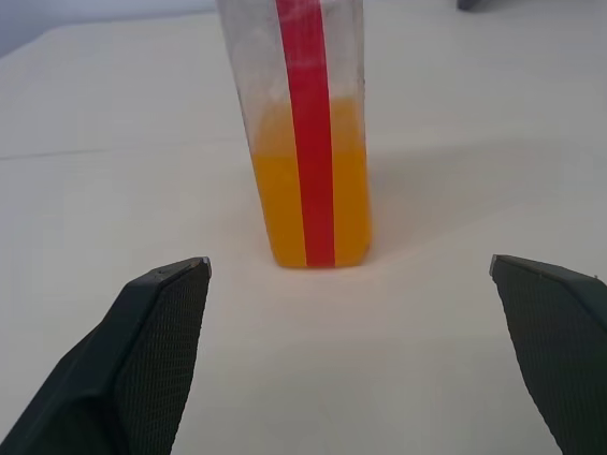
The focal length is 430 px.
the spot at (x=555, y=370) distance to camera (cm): 7.4
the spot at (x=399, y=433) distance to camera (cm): 11.3
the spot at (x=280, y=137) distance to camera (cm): 14.8
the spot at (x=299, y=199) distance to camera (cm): 16.0
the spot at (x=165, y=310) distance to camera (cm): 7.5
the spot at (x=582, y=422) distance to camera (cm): 6.7
